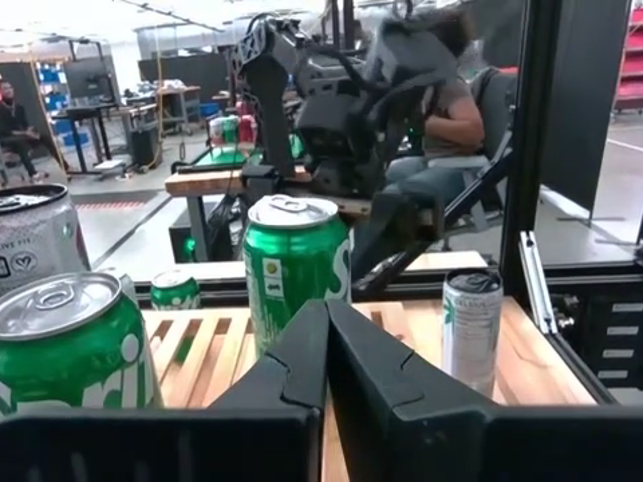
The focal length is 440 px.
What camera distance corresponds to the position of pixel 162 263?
2928mm

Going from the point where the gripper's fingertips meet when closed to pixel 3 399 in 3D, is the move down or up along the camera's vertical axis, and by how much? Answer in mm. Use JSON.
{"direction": "down", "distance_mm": 41}

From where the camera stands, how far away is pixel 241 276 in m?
0.803

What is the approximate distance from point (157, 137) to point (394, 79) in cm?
532.9

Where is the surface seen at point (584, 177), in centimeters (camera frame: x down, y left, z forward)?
(-49.4, -203.9, 352.7)

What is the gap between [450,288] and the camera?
45.7 cm

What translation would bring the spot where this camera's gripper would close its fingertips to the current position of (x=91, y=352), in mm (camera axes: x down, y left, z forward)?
(23, 90, 49)

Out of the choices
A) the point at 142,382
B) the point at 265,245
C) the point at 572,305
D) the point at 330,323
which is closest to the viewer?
the point at 330,323

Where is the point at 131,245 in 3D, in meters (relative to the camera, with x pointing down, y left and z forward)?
(0.037, 1.466, 3.245)

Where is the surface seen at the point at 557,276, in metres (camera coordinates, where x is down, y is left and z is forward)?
(0.062, -0.408, 0.782)

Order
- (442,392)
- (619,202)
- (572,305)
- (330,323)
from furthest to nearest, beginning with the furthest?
(619,202)
(572,305)
(330,323)
(442,392)

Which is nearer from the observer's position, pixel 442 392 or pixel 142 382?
pixel 442 392

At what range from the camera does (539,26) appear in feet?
1.976

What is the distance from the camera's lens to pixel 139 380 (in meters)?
0.178

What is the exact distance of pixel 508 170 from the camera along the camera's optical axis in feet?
2.250

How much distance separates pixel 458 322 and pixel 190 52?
17.985 feet

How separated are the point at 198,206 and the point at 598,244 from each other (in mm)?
2632

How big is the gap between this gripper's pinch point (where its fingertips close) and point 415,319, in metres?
0.600

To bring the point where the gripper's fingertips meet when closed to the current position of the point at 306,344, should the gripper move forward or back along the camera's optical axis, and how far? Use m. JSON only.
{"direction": "back", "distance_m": 0.032}

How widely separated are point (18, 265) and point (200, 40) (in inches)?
227.79

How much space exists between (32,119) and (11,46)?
43.66 inches

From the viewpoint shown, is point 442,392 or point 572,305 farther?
point 572,305

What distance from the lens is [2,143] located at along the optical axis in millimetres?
4149

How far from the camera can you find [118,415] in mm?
34

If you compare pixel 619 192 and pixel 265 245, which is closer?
pixel 265 245

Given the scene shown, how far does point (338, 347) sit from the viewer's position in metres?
0.087

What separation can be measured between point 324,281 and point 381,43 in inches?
8.93
